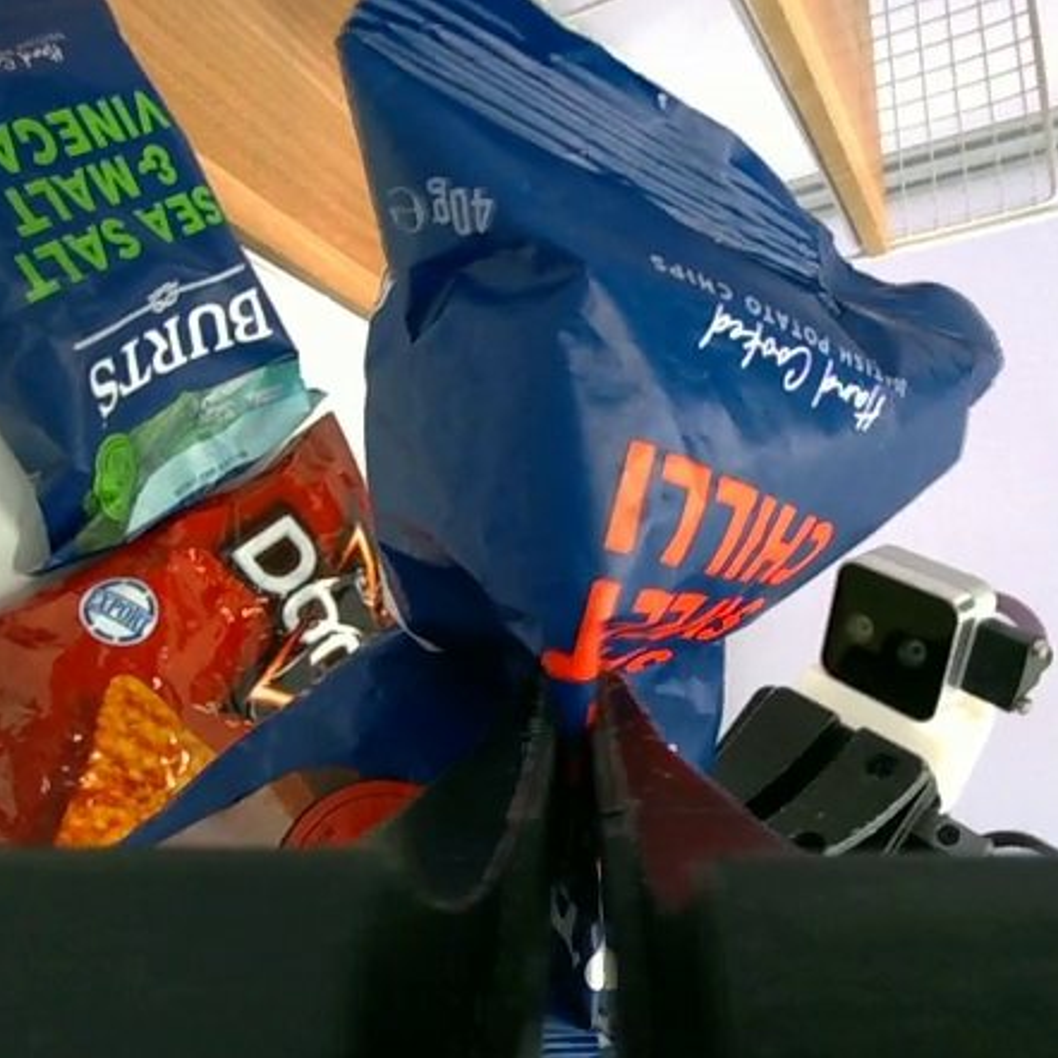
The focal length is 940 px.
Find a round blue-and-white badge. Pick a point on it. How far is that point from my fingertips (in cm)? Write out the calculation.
Where the fingertips would meet: at (580, 699), depth ≈ 14.9 cm
Round blue-and-white badge: at (118, 611), depth ≈ 30.9 cm
Forward = object depth − fingertip depth = 30.9 − 14.9 = 16.0 cm
Right of the fingertips ≈ -15.6 cm
Down from the fingertips ≈ -0.8 cm
Total distance = √(forward² + right² + down²) = √(16.0² + (-15.6)² + (-0.8)²) = 22.4 cm
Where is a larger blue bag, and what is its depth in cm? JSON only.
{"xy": [645, 408], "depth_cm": 10.4}
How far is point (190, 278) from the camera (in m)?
0.318
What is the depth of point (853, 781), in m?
0.245
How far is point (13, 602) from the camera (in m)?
0.307
